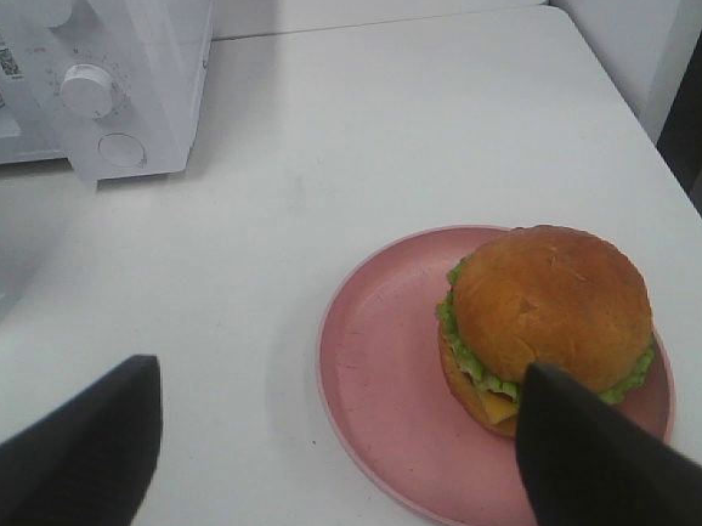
<question>How far is pixel (290, 441) from where the picture was taken (mm)? No need to be exact. Just the number.</question>
<answer>378</answer>
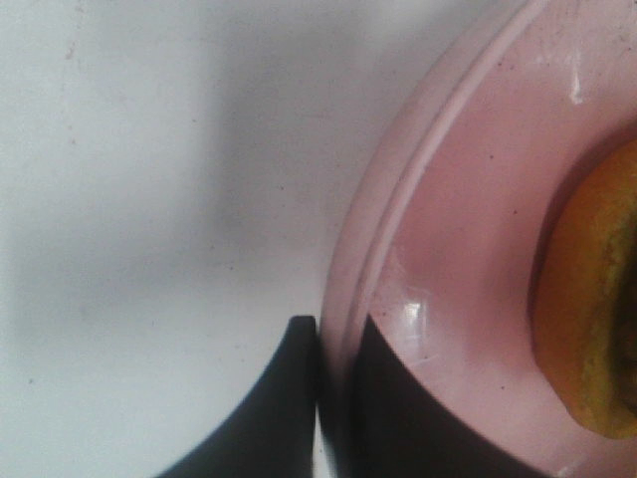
<question>How far is the burger @ (597, 299) from where the picture was taken (mm)? No need to be exact. Just the number.</question>
<answer>133</answer>
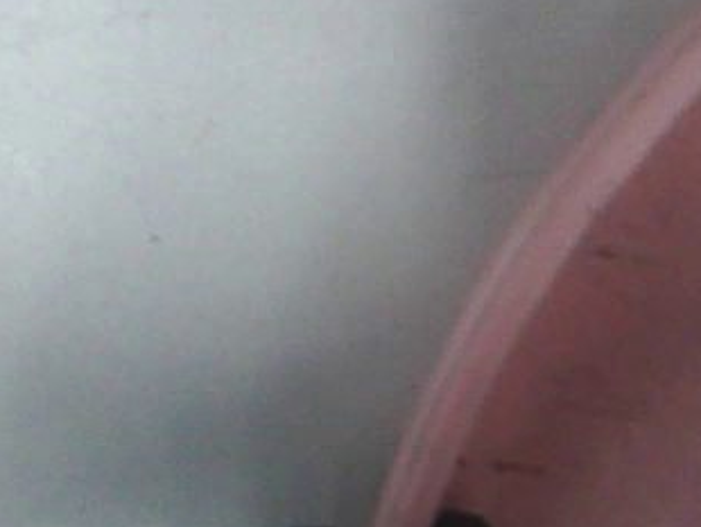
<question>How far is pixel (125, 292) from where the picture was taken (mm)? No need to be exact. Just the number.</question>
<answer>118</answer>
